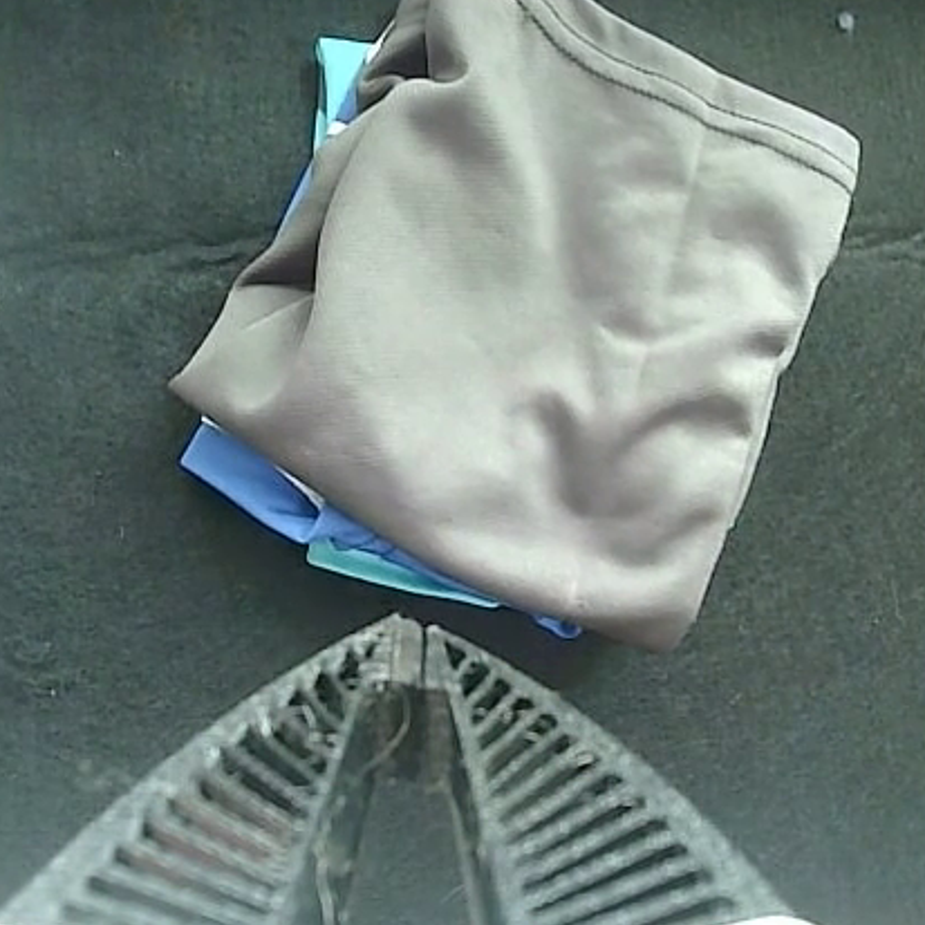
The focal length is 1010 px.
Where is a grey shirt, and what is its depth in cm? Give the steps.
Position in the image: (565, 332)
Edge pixels: (405, 550), (681, 52)
Apparent size = √((681 - 405)² + (550 - 52)²) = 569 px
Physical size ≈ 17.1 cm
Distance = focal length × physical size / apparent size = 1010 × 17.1 / 569 = 30.4 cm
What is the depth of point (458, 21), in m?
0.295
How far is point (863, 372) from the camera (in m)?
0.402
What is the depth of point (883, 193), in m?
0.415
